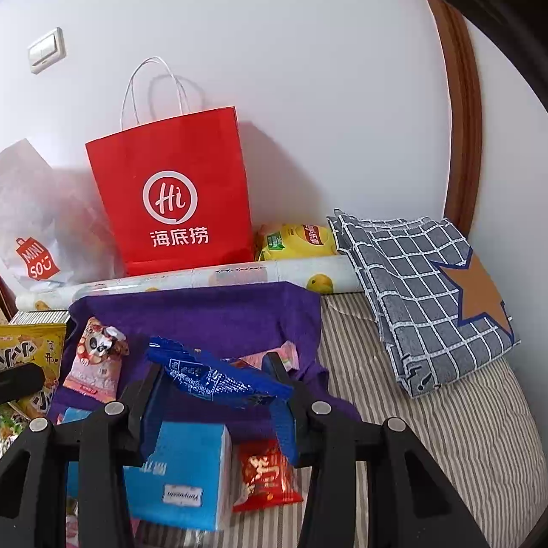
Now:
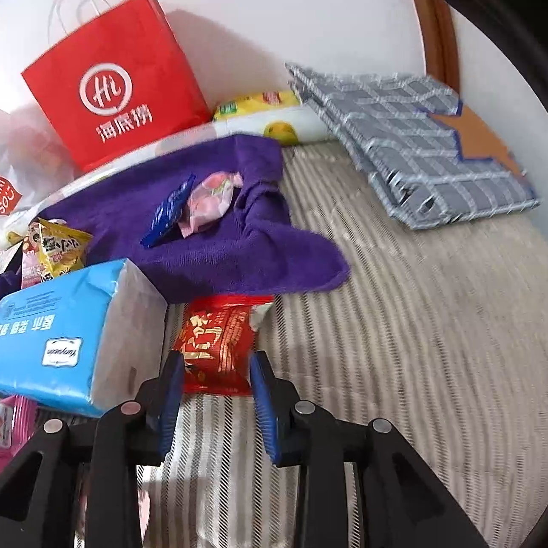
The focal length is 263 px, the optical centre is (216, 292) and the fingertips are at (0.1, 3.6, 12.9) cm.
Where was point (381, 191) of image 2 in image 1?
[393, 361]
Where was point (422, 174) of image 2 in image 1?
[427, 352]
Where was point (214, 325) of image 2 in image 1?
[273, 464]
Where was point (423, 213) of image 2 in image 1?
[420, 388]
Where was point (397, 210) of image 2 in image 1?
[402, 379]
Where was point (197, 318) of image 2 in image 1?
[258, 459]
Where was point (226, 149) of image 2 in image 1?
[275, 295]
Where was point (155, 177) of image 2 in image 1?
[206, 304]
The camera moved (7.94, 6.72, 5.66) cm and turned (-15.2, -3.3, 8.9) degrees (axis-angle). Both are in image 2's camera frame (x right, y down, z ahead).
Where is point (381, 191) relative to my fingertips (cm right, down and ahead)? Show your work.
Same point in image 1: (393, 361)
Lens distortion: too large to triangulate
Depth by eye: about 17.8 cm
Right of the camera: about 13.9 cm
Down from the camera: about -8.5 cm
From the fingertips = (right, down, depth) - fingertips = (13.9, -8.5, 17.8) - (0.1, 3.6, 12.9) = (13.8, -12.1, 4.9) cm
If I closed now, would that point be between the fingertips? no
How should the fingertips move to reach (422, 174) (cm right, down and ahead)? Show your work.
Same point in image 1: (427, 352)
Lens distortion: too large to triangulate
Depth by eye: about 14.6 cm
Right of the camera: about 16.6 cm
Down from the camera: about -9.4 cm
From the fingertips = (right, down, depth) - fingertips = (16.6, -9.4, 14.6) - (0.1, 3.6, 12.9) = (16.5, -13.0, 1.7) cm
If I closed now, would that point be between the fingertips? no
